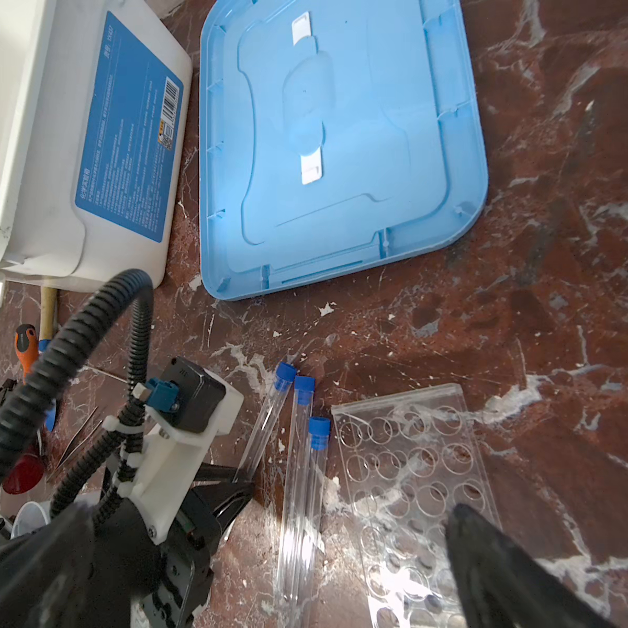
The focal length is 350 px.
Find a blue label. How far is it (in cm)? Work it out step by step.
Position in the image: (129, 136)
Opposite edges: (118, 225), (145, 46)
Size in the image = √((145 − 118)² + (225 − 46)²) = 181 px
True size ≈ 18.2 cm
Distance from the camera = focal length × true size ÷ size in the image = 350 × 18.2 ÷ 181 = 35.2 cm
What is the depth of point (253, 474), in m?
0.30
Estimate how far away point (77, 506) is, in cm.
9.2
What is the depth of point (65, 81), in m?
0.30
